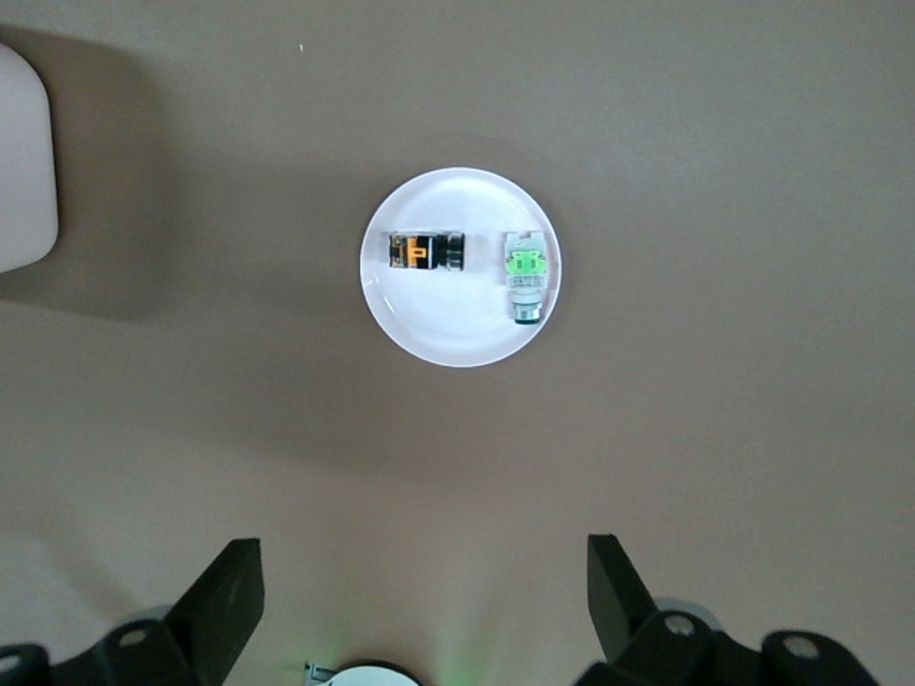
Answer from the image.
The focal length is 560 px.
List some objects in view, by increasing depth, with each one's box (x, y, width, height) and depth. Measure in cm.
white plastic object: [0, 44, 59, 229], 48.4 cm
white round plate: [360, 167, 202, 200], 53.4 cm

